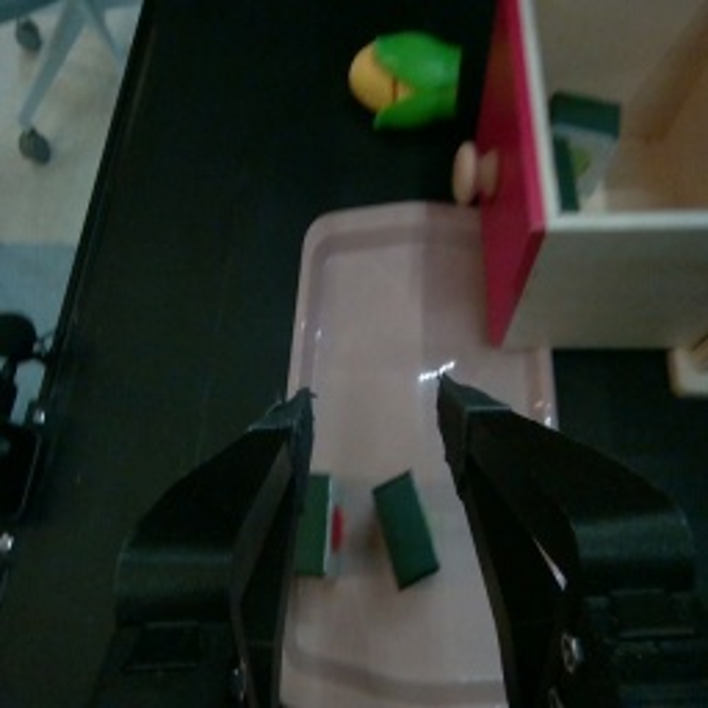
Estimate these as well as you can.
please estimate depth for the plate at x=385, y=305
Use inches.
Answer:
The depth is 10.8 in.
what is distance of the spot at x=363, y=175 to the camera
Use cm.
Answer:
Estimated at 31.5 cm.
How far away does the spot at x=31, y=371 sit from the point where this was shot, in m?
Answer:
Somewhere near 0.287 m.
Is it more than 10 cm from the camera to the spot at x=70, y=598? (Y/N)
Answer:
Y
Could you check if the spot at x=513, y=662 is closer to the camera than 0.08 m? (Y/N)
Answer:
N
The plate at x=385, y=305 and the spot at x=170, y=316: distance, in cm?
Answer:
Close to 14.6 cm.
